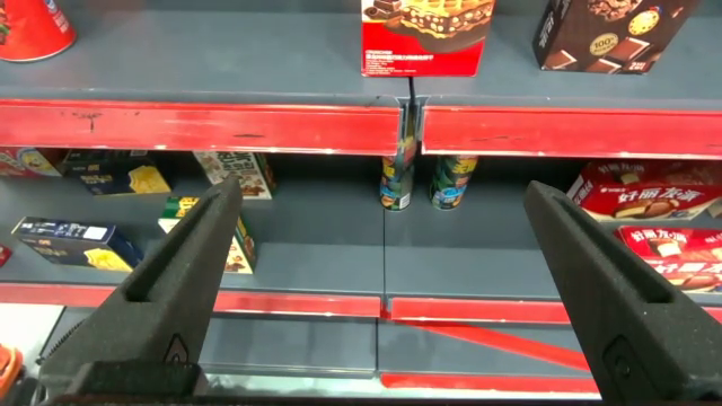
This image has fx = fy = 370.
Range to the spot at [588, 181]?
[1] 67.6 cm
[2] 14.4 cm
[3] 6.6 cm
[4] 31.2 cm
=> [1]
I'd like to know the distance between the spot at [588, 181] and the spot at [449, 69].
[1] 83.7 cm
[2] 49.5 cm
=> [2]
Depth-wise, how much farther is the spot at [493, 378] than the spot at [304, 179]?
[1] 73.7 cm
[2] 36.0 cm
[3] 17.6 cm
=> [3]
